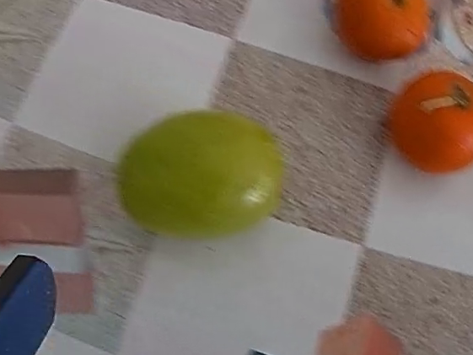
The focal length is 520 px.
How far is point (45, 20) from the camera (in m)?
0.194
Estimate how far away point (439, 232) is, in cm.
17.5
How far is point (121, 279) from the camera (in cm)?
15.8
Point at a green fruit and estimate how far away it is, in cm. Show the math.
Pixel: (203, 174)
Endpoints: (115, 174), (283, 174)
Span in the image = 283 - 115 = 168 px
Real span ≈ 4.9 cm
Depth = focal length · real span / span in the image = 520 · 4.9 / 168 = 15.2 cm
